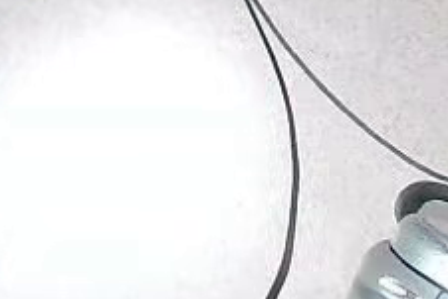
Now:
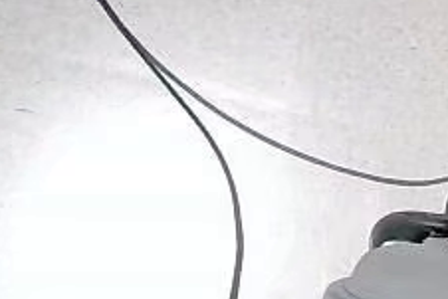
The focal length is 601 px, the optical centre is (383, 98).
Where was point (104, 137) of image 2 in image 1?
[173, 30]
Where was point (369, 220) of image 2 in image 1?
[402, 184]
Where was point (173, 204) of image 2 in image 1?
[221, 114]
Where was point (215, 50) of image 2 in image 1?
out of view
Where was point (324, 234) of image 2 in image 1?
[355, 184]
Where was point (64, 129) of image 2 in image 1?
[137, 12]
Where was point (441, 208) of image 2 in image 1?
out of view
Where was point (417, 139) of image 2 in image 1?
out of view
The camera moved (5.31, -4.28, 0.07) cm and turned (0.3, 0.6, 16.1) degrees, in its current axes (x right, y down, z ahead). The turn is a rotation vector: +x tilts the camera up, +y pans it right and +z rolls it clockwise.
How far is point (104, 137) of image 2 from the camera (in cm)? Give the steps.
Match in image 1: (173, 30)
Lens distortion: small
With the camera's turn undone = (173, 30) rotated by (-0.3, -0.6, -16.1) degrees = (156, 95)
Disparity in x = 156 - 104 = 52 px
Pixels from centre = 156 - 383 = -227 px
Depth = (focal length * move right - pixels from centre * move ahead) / disparity = (601 * 5.31 - (-227) * 0.07) / 52 = (3191.31 - (-15.89)) / 52 = 3207.2 / 52 = 61.7 cm
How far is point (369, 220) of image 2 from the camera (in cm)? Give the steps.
Match in image 1: (402, 184)
Lens distortion: small
With the camera's turn undone = (402, 184) rotated by (-0.3, -0.6, -16.1) degrees = (419, 179)
Disparity in x = 419 - 369 = 50 px
Pixels from centre = 419 - 383 = 36 px
Depth = (focal length * move right - pixels from centre * move ahead) / disparity = (601 * 5.31 - 36 * 0.07) / 50 = (3191.31 - 2.52) / 50 = 3188.79 / 50 = 63.8 cm
